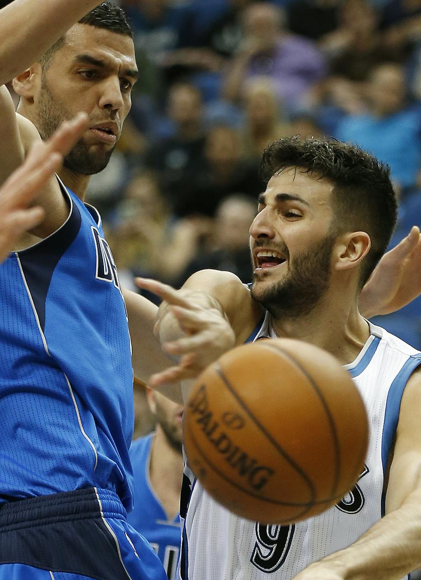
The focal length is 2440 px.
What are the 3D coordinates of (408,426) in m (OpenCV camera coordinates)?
(0.55, 0.38, 6.76)

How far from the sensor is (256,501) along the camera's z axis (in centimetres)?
557

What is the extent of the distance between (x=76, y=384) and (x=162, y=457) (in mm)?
3357

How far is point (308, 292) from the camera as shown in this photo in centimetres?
703

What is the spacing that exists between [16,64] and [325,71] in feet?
54.1

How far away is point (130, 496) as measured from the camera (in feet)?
21.7

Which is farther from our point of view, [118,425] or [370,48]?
[370,48]

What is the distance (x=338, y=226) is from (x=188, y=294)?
3.34 feet

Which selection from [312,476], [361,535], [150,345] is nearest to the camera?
[312,476]

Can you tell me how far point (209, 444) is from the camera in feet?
18.3

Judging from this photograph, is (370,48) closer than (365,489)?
No

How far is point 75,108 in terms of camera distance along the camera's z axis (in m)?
6.93

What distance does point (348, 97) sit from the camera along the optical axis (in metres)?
20.8

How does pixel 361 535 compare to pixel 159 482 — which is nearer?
pixel 361 535

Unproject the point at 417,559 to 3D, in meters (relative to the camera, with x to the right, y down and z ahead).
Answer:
(0.51, 0.66, 6.02)

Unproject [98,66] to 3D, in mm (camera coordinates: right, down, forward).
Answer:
(-321, -640, 6993)

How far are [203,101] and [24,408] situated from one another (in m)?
17.0

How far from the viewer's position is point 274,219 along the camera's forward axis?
705 cm

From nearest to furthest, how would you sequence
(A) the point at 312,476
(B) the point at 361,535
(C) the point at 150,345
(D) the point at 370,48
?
1. (A) the point at 312,476
2. (B) the point at 361,535
3. (C) the point at 150,345
4. (D) the point at 370,48

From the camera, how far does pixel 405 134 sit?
1939cm

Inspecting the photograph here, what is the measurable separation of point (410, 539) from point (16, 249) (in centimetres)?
125

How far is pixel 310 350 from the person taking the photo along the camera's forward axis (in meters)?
5.80

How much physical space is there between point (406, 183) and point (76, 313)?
533 inches
